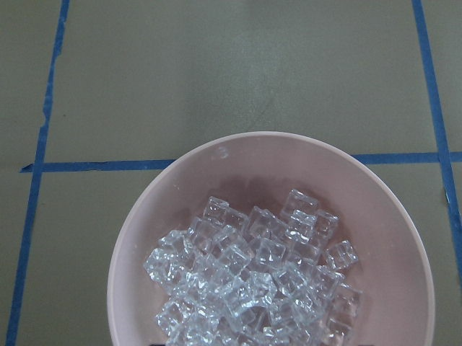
the pink bowl at (249, 169) → the ice at (341, 255) length	10 centimeters
estimated depth of the pink bowl	27 centimeters
